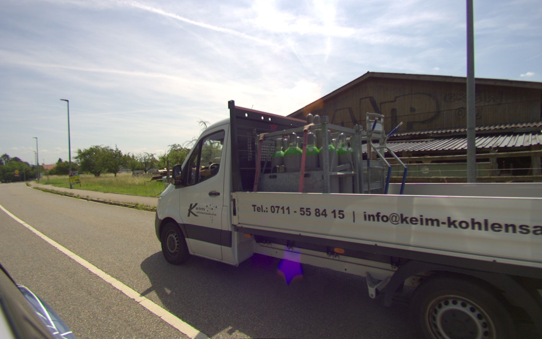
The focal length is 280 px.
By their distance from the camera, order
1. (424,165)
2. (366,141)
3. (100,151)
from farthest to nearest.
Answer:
(100,151), (366,141), (424,165)

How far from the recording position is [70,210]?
39.8 ft

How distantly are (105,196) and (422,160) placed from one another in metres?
18.8

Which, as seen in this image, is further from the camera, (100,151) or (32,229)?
(100,151)

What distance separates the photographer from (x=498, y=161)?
9.17 ft

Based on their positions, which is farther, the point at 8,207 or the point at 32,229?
the point at 8,207

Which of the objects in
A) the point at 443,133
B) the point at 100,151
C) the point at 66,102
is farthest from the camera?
the point at 100,151

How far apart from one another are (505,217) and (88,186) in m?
32.8

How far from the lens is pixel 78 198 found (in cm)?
1729

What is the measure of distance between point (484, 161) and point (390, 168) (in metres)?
0.95

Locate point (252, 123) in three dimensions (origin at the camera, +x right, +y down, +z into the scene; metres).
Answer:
(-0.17, -0.54, 3.46)

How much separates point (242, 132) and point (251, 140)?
18 centimetres

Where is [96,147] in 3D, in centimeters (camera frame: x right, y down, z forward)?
(-3948, -467, 6514)

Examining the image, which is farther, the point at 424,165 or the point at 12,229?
the point at 12,229

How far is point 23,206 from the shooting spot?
14487 millimetres

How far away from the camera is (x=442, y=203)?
2001mm

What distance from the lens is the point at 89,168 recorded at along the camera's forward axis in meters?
64.0

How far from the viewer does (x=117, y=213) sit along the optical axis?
10.9 metres

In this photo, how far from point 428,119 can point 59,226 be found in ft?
31.6

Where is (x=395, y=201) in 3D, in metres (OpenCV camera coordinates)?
(1.01, 0.25, 2.21)

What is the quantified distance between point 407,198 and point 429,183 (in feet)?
1.14

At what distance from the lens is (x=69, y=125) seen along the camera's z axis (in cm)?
2655

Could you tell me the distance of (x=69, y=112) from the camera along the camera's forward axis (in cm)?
2661
